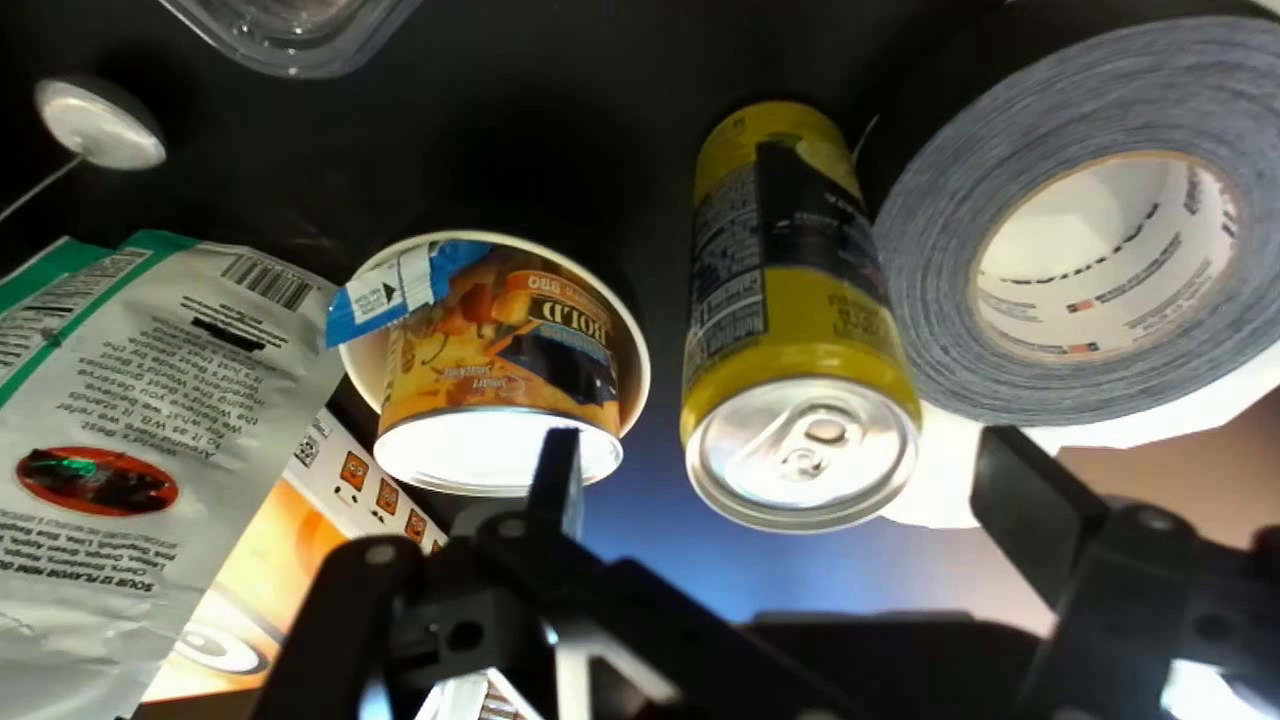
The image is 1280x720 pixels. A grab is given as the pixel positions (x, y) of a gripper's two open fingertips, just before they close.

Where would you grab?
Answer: [[646, 383], [952, 361]]

